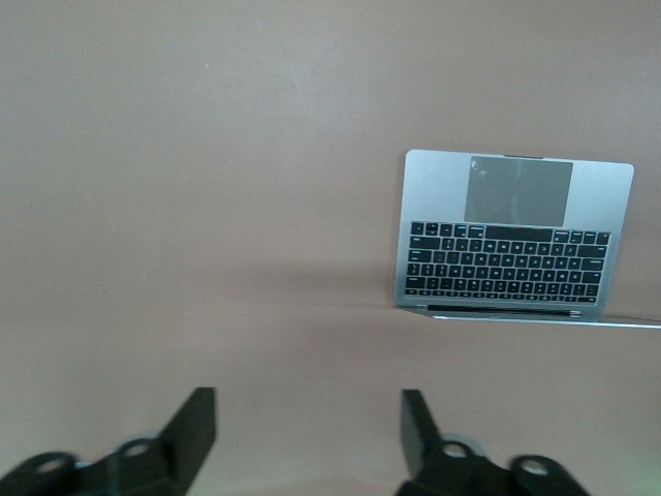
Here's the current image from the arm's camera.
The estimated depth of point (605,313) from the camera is 56.5 cm.
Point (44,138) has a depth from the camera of 49.3 cm.
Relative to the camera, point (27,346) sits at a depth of 54.9 cm.
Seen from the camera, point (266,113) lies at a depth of 49.5 cm.
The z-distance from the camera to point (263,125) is 49.8 cm.
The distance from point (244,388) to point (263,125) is 36.2 cm.
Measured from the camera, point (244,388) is 57.2 cm away.
